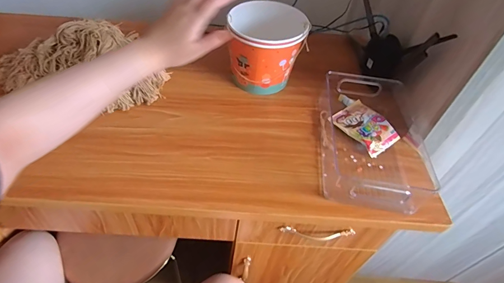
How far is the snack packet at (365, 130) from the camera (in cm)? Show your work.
Edges: (339, 96), (394, 143)
True span ≈ 14.2 cm
Span in pixels = √((394 − 339)² + (143 − 96)²) = 72 px
Focal length ≈ 320 px
Depth = focal length × true span ÷ span in pixels = 320 × 14.2 ÷ 72 = 63.1 cm
